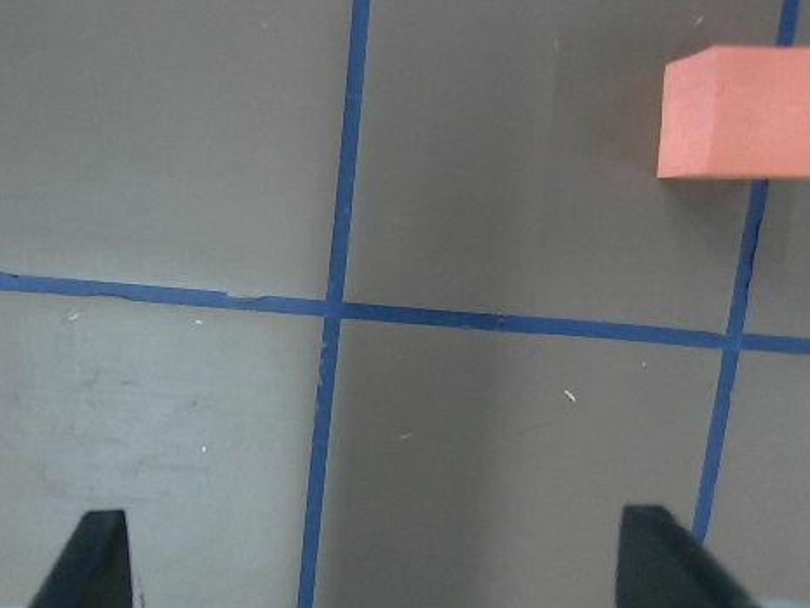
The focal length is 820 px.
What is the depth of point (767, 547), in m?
0.507
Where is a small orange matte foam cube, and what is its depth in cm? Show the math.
Pixel: (742, 105)
Opposite edges: (743, 177), (745, 48)
Apparent size = √((745 - 743)² + (177 - 48)²) = 129 px
Physical size ≈ 6.3 cm
Distance from the camera = focal length × physical size / apparent size = 820 × 6.3 / 129 = 40.0 cm
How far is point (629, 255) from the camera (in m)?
0.479
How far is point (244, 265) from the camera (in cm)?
48.1
